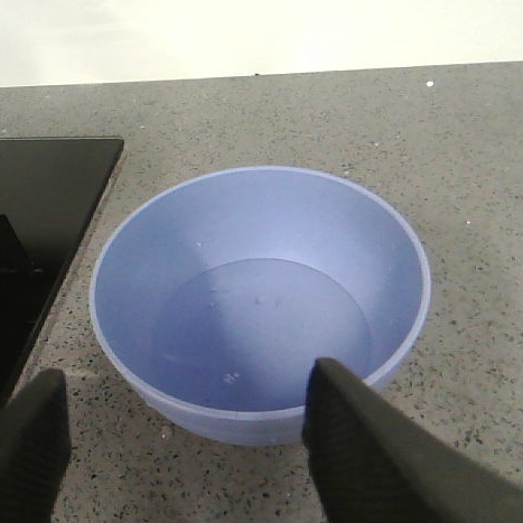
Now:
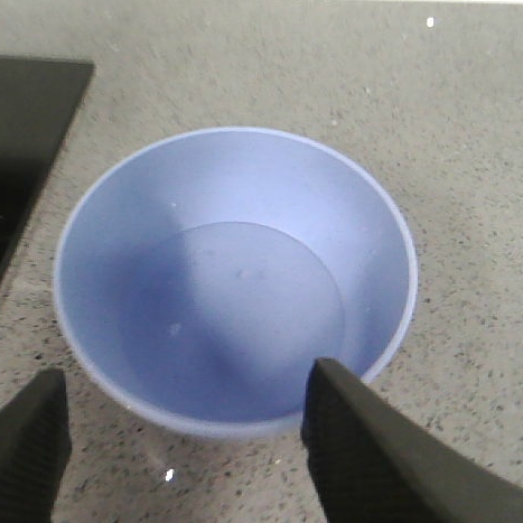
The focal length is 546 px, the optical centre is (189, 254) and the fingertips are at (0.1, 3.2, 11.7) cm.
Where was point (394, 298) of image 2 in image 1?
[411, 308]
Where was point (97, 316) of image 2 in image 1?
[131, 343]
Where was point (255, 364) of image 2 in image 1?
[284, 386]
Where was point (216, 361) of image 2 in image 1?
[246, 385]
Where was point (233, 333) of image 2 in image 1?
[262, 359]
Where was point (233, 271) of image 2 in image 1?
[259, 303]
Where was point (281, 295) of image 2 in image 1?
[307, 321]
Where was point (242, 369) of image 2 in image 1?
[272, 391]
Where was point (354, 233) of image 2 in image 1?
[370, 255]
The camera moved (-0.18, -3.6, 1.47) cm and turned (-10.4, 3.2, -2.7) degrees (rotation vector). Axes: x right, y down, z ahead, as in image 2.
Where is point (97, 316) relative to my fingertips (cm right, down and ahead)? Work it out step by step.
Same point in image 1: (131, 343)
Lens distortion: small
Corrected for the turn = (131, 343) rotated by (10.4, -3.2, 2.7) degrees = (99, 240)
Shift in y = 240 - 316 = -76 px
Pixels from centre = 240 - 254 = -14 px
Depth = (focal length * move down - pixels from centre * move ahead) / shift = (546 * (-3.6) - (-14) * 1.47) / (-76) = (-1965.6 - (-20.58)) / (-76) = -1945.02 / (-76) = 25.6 cm
Right of the camera = (x - centre x) * depth / focal length = (97 - 189) * 25.6 / 546 = -4.3 cm
Down from the camera = (y - centre y) * depth / focal length = (316 - 254) * 25.6 / 546 = 2.9 cm
From the fingertips = (right, down, depth) - fingertips = (-4.3, 2.9, 25.6) - (0.1, 3.2, 11.7) = (-4.4, -0.3, 13.9) cm
Between the fingers? no
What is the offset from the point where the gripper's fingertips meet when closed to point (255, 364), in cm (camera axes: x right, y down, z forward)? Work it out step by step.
Same point in image 1: (284, 386)
Lens distortion: small
Corrected for the turn = (284, 386) rotated by (10.4, -3.2, 2.7) degrees = (247, 287)
Shift in y = 287 - 364 = -77 px
Pixels from centre = 287 - 254 = 33 px
Depth = (focal length * move down - pixels from centre * move ahead) / shift = (546 * (-3.6) - 33 * 1.47) / (-77) = (-1965.6 - 48.51) / (-77) = -2014.11 / (-77) = 26.2 cm
Right of the camera = (x - centre x) * depth / focal length = (255 - 189) * 26.2 / 546 = 3.2 cm
Down from the camera = (y - centre y) * depth / focal length = (364 - 254) * 26.2 / 546 = 5.3 cm
From the fingertips = (right, down, depth) - fingertips = (3.2, 5.3, 26.2) - (0.1, 3.2, 11.7) = (3.1, 2.1, 14.5) cm
Between the fingers? no
